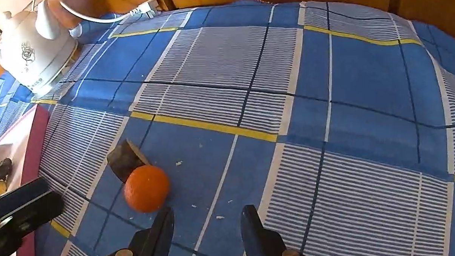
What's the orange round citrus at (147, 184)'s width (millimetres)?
I'd estimate 34 mm.

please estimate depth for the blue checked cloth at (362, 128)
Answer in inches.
The camera is 6.6 in from the blue checked cloth at (362, 128).

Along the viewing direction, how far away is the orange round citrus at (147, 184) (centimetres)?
17.3 cm or so.

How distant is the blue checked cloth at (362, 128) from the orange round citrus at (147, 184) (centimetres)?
I get 18.6 cm.

